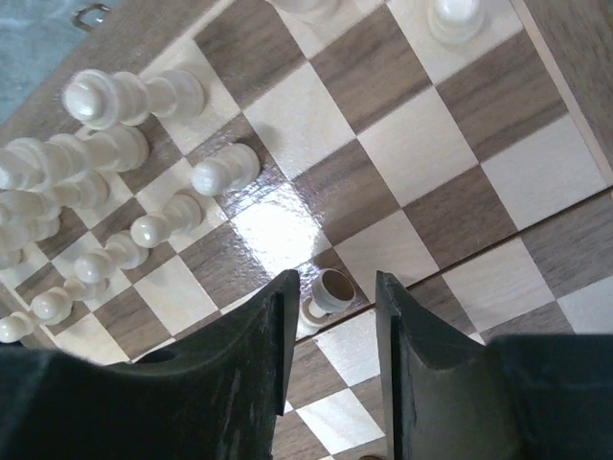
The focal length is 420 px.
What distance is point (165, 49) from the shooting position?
0.15 meters

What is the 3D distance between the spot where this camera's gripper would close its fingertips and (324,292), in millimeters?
20

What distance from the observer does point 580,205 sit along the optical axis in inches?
5.02

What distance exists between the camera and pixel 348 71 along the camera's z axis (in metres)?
0.14

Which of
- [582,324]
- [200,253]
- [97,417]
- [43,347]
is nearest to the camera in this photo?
[97,417]

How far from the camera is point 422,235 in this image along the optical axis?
147mm

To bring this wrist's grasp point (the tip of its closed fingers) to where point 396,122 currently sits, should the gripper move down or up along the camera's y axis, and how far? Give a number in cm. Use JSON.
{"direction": "up", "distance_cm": 5.4}

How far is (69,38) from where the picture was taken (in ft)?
0.63

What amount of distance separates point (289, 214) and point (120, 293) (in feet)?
0.31

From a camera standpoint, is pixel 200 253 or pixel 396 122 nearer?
pixel 396 122

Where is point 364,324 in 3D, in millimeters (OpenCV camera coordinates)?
(24, 38, 167)

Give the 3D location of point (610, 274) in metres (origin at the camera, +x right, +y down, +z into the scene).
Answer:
(0.105, 0.015, 0.132)

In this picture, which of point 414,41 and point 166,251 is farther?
point 166,251

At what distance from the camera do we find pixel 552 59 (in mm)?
117

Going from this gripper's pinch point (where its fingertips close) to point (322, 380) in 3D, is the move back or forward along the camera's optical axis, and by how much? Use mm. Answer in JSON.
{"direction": "forward", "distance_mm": 34}

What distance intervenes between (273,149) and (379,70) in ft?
0.15

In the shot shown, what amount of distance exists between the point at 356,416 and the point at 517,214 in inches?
4.46

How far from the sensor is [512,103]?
124 mm

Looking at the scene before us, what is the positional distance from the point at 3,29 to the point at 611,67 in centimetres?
24.5

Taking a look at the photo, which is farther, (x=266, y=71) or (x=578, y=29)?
(x=266, y=71)

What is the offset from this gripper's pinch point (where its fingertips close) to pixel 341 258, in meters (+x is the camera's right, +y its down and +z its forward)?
(0.002, -0.007, 0.011)

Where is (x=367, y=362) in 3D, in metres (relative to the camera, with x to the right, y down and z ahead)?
(0.026, 0.056, 0.173)

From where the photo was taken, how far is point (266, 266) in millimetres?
172

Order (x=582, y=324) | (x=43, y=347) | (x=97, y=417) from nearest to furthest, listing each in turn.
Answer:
(x=97, y=417) < (x=582, y=324) < (x=43, y=347)

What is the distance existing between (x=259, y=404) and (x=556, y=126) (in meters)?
0.12

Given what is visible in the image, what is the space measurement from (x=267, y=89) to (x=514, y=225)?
98 mm

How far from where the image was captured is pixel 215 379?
0.07 m
